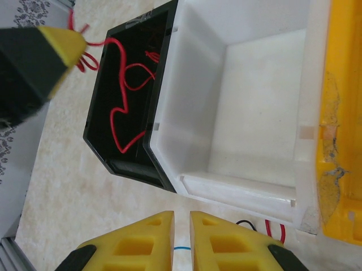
(1) Identify whether the white bin seen at (x=254, y=84) is left or right of the gripper in the image. Tell me briefly.
Solution: right
(2) What distance is the white bin seen at (x=254, y=84) from the camera at? Tell me briefly.
Solution: Maybe 22.1 centimeters.
(3) How much up or down, in tool terms, separates the jaws' aim from the white bin seen at (x=254, y=84)? Answer in a sentence.
Solution: That's 2.4 centimeters up, gripper frame.
